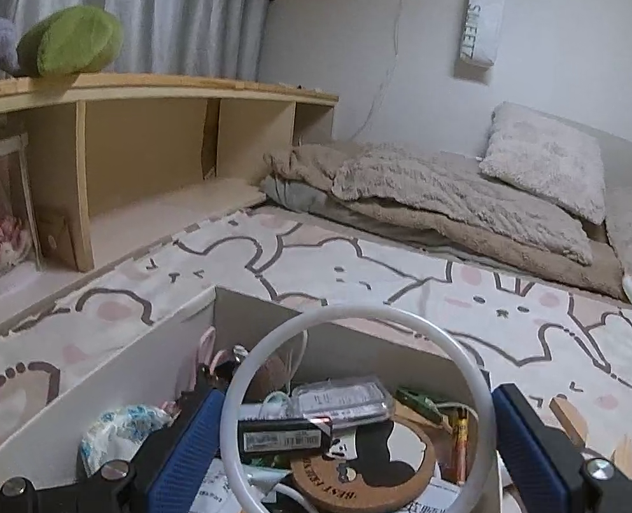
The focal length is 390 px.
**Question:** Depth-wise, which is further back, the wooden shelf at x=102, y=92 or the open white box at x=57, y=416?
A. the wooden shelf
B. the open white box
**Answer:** A.

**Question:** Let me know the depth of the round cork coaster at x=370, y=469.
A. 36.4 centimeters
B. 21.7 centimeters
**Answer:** B.

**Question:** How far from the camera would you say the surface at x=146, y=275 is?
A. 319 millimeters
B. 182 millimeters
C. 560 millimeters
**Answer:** C.

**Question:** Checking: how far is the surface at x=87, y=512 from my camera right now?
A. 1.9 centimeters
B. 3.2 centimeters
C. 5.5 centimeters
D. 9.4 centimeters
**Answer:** C.

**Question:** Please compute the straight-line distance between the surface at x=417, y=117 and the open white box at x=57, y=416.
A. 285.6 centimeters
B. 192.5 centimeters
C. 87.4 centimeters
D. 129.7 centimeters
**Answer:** D.

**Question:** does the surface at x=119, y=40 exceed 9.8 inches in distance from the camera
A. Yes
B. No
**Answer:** A.

